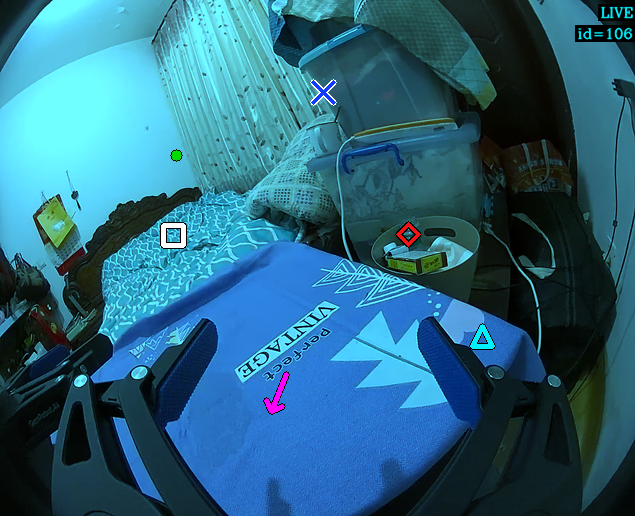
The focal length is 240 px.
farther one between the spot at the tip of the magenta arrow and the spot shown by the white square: the spot shown by the white square
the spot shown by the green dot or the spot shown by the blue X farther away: the spot shown by the green dot
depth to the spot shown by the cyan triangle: 20.6cm
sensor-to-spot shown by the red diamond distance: 51.0cm
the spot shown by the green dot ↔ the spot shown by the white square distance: 109.5cm
